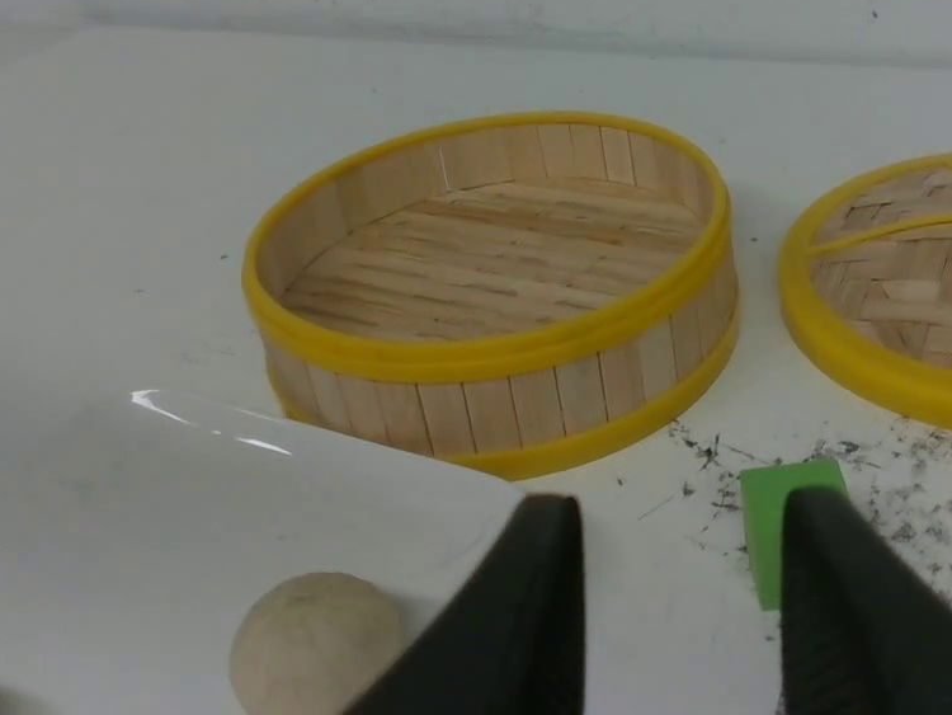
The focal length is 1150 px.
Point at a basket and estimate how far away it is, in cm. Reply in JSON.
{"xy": [490, 274], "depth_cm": 55.2}
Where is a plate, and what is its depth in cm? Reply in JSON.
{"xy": [67, 602], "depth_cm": 42.6}
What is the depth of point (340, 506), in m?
0.451
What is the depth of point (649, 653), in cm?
38.3
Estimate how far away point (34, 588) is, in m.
0.433
